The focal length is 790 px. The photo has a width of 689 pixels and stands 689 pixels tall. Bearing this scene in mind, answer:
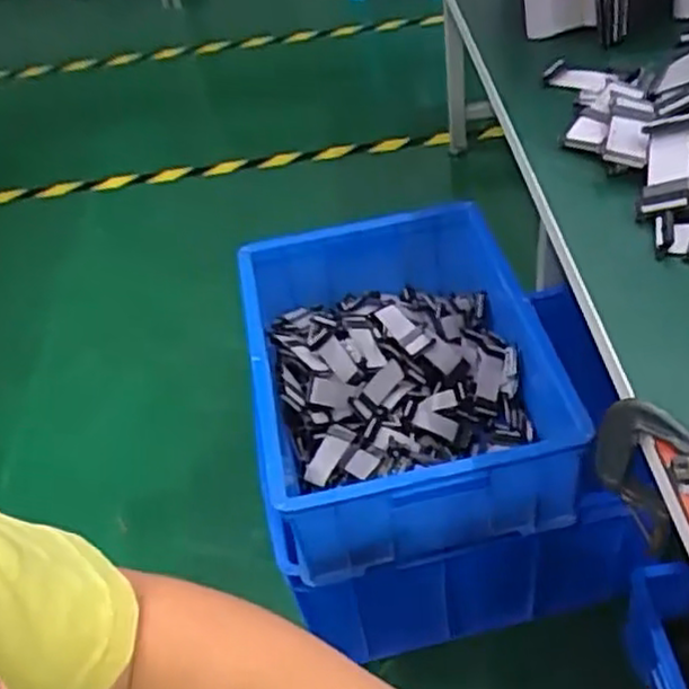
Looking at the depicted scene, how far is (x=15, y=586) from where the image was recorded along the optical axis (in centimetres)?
35.4

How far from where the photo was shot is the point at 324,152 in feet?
7.929

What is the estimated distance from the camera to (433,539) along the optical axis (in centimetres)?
91.5

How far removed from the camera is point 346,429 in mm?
1007

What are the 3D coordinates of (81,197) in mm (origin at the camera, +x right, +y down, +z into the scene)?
(-763, -423, 2405)

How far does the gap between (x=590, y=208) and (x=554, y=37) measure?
0.336m

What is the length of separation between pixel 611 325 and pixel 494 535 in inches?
17.15

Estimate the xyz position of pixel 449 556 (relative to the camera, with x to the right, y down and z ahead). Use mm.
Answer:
(132, 267, 968)

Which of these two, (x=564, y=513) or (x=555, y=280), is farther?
(x=555, y=280)

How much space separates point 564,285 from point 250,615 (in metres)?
0.899

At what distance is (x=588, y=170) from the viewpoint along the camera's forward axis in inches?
25.79

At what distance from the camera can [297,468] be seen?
99.6cm

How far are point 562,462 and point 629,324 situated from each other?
30.4cm

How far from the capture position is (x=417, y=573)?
1.023 metres

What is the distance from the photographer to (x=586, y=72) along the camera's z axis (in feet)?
2.522

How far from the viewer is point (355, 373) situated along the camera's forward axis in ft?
3.373

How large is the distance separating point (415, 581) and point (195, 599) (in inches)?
25.26

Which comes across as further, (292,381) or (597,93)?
(292,381)

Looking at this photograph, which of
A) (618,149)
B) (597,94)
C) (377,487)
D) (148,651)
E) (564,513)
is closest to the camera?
(148,651)

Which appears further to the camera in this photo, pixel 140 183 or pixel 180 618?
pixel 140 183

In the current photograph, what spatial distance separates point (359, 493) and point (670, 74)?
49.1 cm

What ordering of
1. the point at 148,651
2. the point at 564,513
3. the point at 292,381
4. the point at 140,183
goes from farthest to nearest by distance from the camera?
the point at 140,183
the point at 292,381
the point at 564,513
the point at 148,651

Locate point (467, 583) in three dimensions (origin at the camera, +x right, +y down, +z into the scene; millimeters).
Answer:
(175, 341, 1091)
